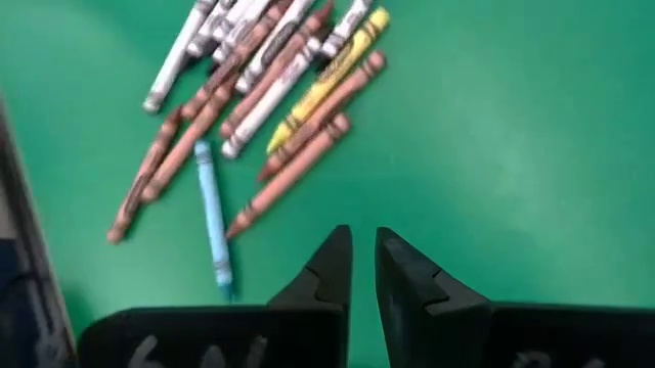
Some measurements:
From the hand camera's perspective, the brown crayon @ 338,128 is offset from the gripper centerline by 2.3 cm up.
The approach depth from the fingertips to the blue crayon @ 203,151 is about 8.4 cm.
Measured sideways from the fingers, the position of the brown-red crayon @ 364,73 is 0.8 cm to the right.
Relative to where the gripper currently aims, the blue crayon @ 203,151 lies 8.0 cm to the left and 0.8 cm up.
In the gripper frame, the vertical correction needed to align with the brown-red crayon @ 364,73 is 5.0 cm up.
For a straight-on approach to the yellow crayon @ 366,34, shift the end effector 0.9 cm to the right and 6.8 cm up.
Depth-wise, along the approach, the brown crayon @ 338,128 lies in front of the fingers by 7.3 cm.
